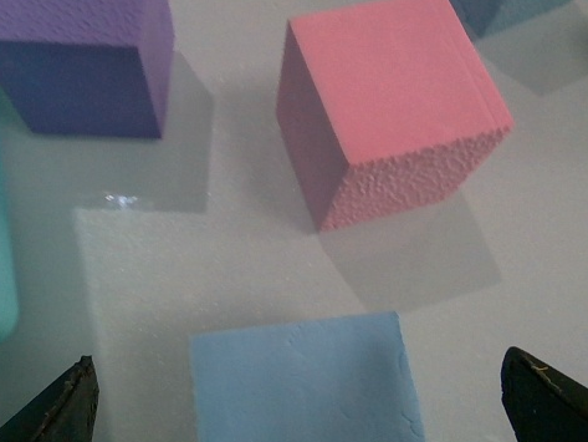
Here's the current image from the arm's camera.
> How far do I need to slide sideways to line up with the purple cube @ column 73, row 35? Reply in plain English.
6.6 centimeters left.
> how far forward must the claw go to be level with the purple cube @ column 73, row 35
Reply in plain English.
Still 10.6 centimeters.
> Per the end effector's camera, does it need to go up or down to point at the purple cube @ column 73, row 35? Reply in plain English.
Head up to aim at the purple cube @ column 73, row 35.
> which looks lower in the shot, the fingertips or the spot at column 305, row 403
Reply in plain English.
The spot at column 305, row 403 is lower in the shot.
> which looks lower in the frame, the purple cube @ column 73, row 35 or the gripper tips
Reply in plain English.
The gripper tips are lower in the frame.
